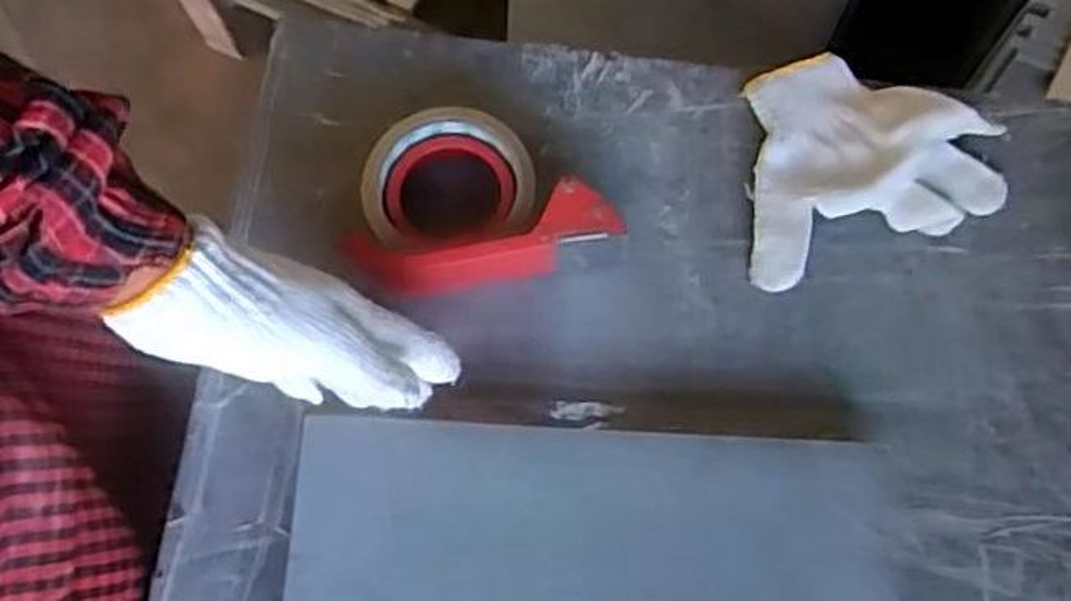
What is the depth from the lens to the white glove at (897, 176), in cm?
54.3
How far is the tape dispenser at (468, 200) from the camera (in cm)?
53.5
